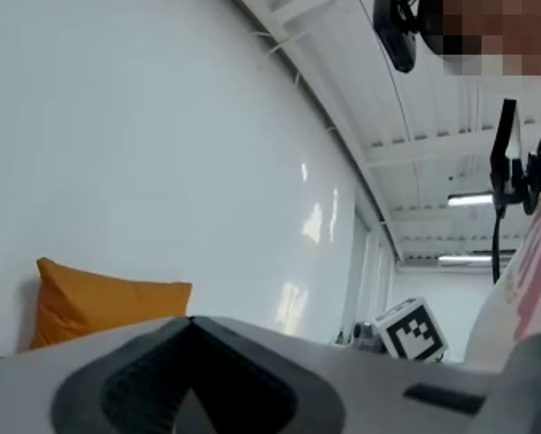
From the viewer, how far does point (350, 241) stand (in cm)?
268.0

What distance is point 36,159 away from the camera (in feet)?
1.446

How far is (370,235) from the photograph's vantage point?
13.312 feet

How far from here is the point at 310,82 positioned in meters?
1.757

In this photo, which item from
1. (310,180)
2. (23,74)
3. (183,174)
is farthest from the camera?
(310,180)

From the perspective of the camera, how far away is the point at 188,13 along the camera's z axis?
0.930m

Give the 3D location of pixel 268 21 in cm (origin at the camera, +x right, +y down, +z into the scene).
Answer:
(7.0, -120.1, 129.4)

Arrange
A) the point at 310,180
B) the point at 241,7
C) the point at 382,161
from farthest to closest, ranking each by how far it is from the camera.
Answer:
the point at 382,161 → the point at 310,180 → the point at 241,7

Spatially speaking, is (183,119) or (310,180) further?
(310,180)

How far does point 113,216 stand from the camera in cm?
64.2

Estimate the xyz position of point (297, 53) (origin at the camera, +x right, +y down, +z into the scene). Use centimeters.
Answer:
(24.6, -109.1, 151.6)

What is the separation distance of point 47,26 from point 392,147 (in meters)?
2.897

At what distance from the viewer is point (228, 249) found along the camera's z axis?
1091 millimetres

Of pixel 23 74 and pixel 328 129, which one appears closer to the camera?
pixel 23 74

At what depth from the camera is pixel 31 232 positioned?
43.3 cm

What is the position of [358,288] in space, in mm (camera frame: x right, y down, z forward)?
(1318, 1033, 3661)

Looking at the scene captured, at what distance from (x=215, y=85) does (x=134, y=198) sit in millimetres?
706

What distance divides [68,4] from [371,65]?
6.449 ft

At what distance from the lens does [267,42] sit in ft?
5.020

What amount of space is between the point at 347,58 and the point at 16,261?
87.80 inches

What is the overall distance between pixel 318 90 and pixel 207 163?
129.5 centimetres

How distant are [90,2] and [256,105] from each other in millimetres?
975
